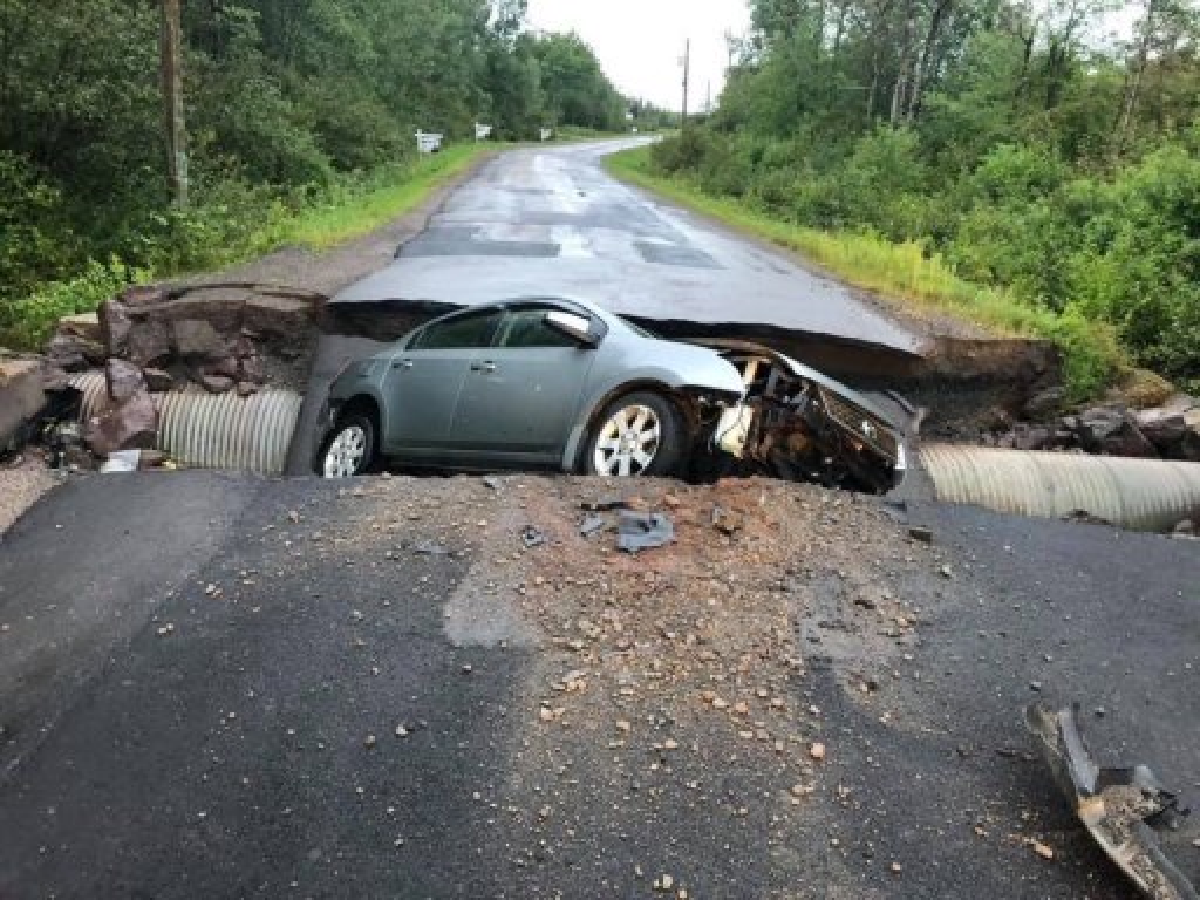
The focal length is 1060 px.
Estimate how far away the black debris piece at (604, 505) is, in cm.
700.8
